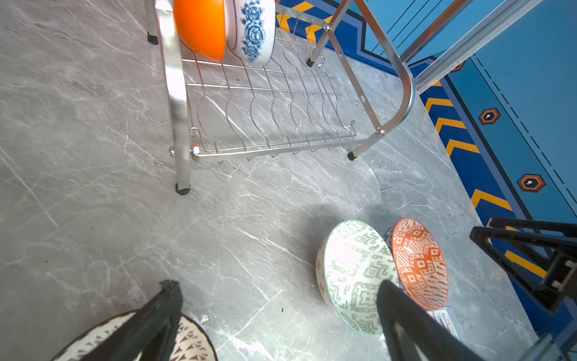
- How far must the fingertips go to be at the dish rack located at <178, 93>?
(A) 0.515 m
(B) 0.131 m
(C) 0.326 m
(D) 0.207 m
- B
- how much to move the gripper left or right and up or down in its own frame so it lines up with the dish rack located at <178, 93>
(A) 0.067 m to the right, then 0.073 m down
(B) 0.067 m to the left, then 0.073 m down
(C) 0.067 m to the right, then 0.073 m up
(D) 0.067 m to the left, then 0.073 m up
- D
